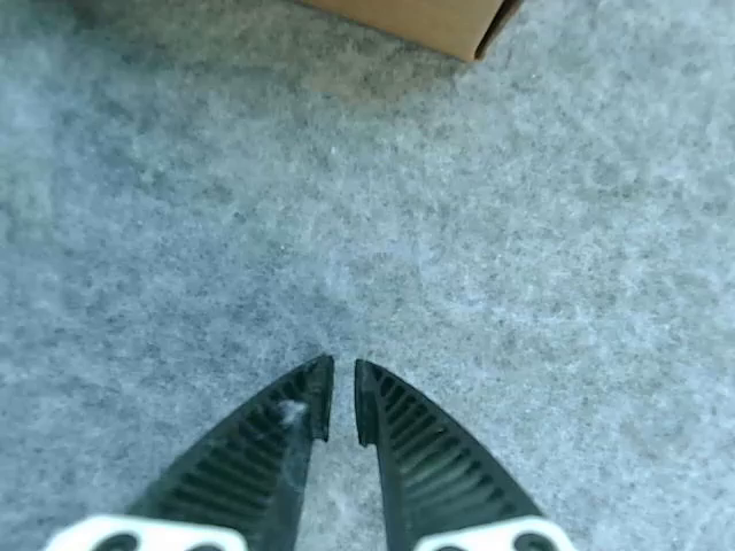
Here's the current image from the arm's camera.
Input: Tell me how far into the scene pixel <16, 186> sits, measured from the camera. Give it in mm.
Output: ~129 millimeters
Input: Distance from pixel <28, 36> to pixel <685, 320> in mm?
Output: ~192 millimeters
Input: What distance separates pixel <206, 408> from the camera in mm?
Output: ~128 millimeters
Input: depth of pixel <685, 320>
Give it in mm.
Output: ~145 millimeters
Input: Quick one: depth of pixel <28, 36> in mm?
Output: ~133 millimeters
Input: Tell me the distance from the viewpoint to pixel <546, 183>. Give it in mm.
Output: ~144 millimeters
